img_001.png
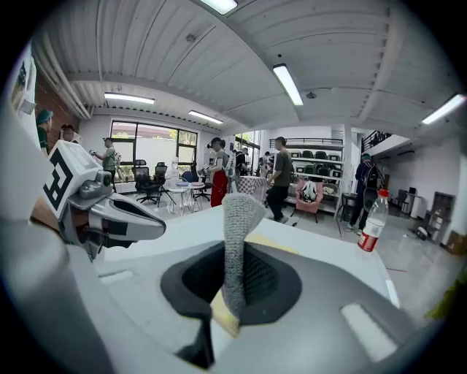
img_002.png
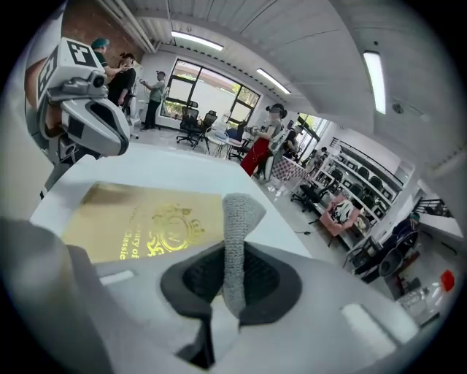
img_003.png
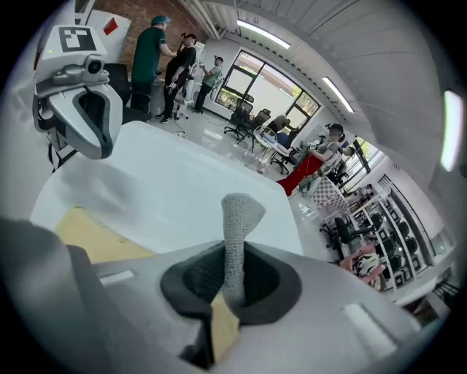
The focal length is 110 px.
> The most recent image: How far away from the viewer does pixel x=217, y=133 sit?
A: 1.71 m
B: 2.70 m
B
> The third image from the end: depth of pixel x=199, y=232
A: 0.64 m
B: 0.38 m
B
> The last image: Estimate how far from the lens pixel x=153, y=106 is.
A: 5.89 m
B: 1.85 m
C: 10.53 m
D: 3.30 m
B
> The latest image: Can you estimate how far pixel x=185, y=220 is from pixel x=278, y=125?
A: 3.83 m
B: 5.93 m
A
